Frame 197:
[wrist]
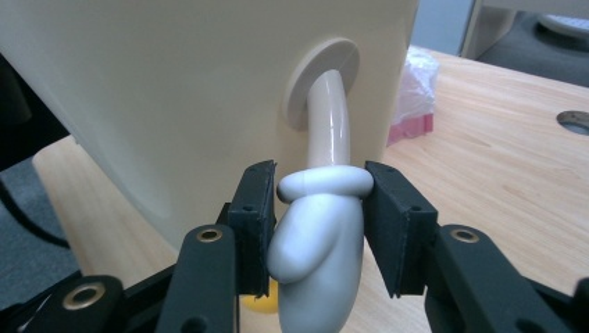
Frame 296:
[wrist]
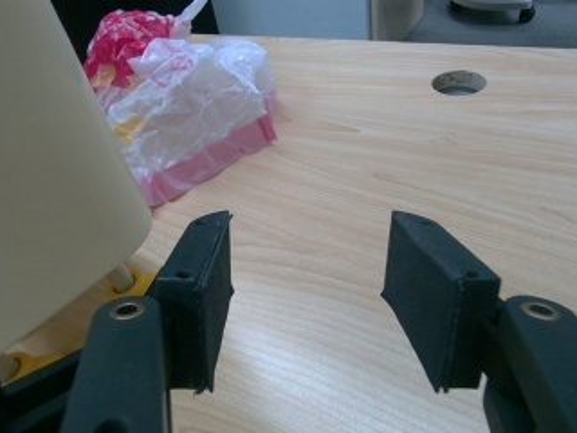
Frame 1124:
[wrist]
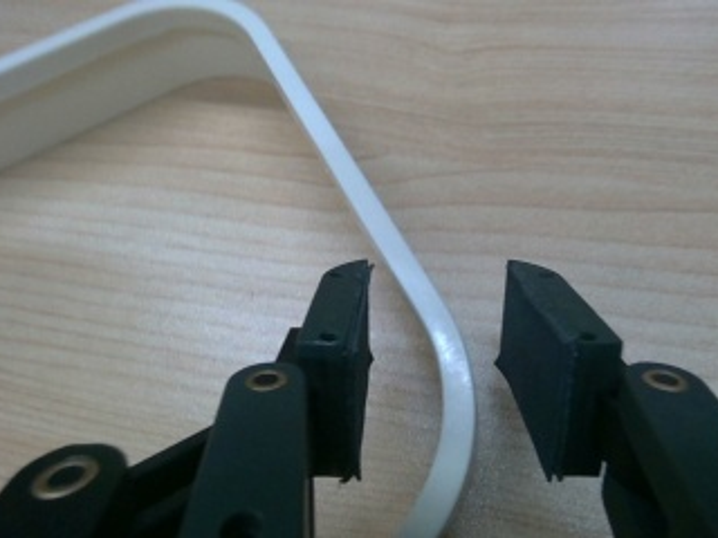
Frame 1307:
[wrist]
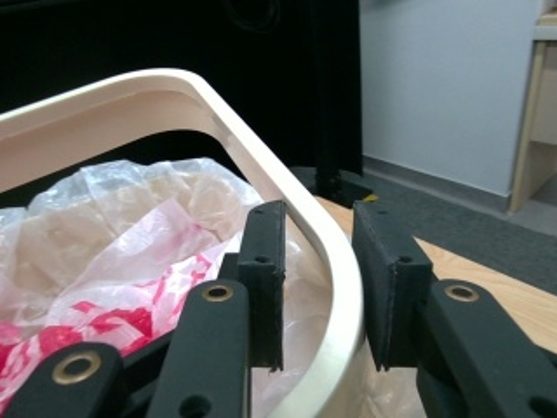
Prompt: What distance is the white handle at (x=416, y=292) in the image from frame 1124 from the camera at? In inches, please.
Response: 4in.

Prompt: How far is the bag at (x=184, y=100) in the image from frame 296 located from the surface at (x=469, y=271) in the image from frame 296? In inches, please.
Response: 12in.

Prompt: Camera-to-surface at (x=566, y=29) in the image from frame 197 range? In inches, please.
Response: 58in.

